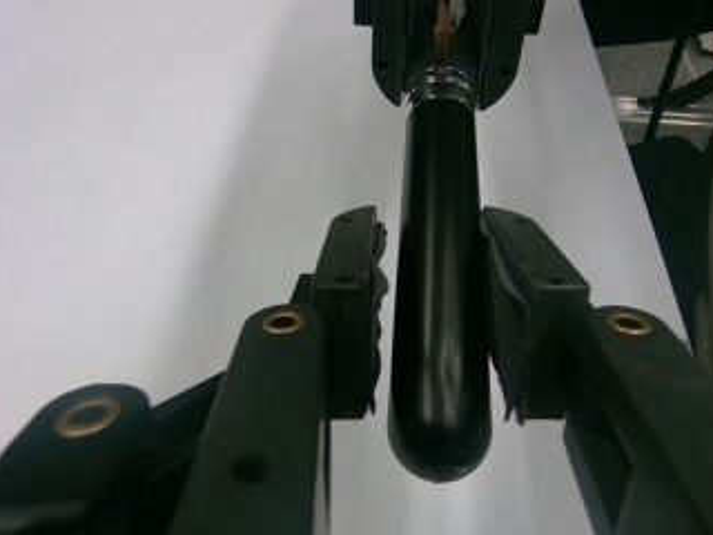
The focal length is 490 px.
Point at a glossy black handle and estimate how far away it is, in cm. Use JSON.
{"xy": [440, 417], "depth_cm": 8.5}
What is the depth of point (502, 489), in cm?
14.5
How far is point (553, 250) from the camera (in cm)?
8.7
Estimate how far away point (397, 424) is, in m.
0.088
